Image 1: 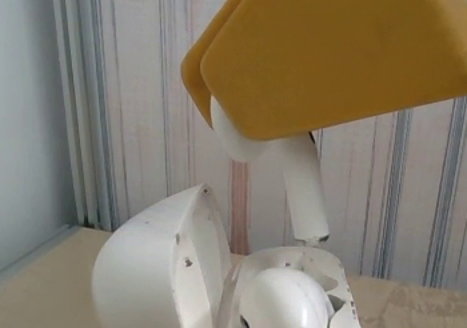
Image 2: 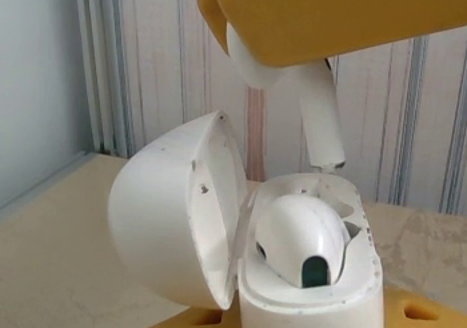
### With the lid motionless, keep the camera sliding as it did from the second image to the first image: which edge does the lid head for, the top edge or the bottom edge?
The bottom edge.

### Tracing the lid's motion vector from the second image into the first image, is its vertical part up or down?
Down.

